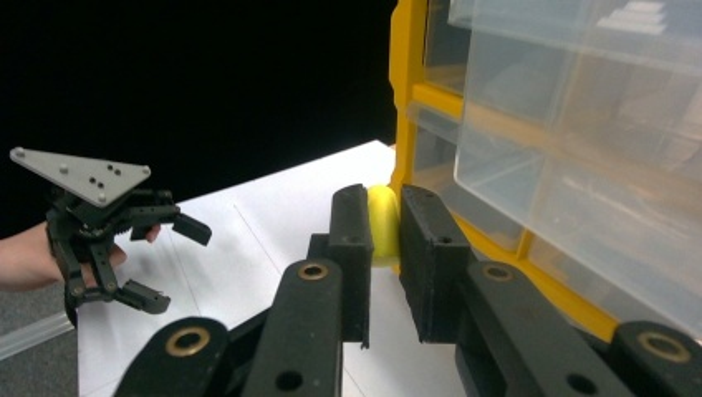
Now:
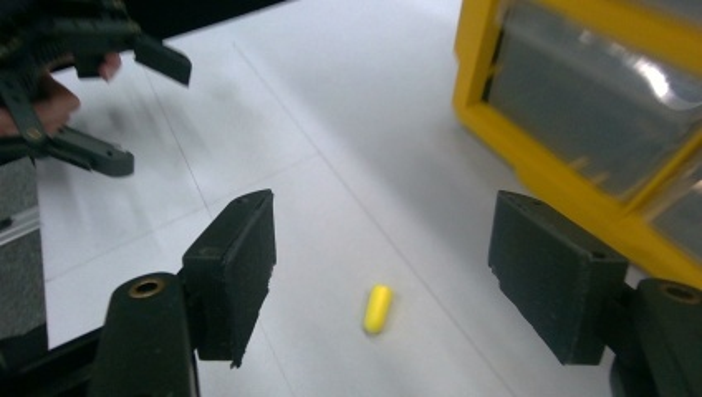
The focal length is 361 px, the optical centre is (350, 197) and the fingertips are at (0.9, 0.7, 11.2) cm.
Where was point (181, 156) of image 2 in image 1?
[193, 295]
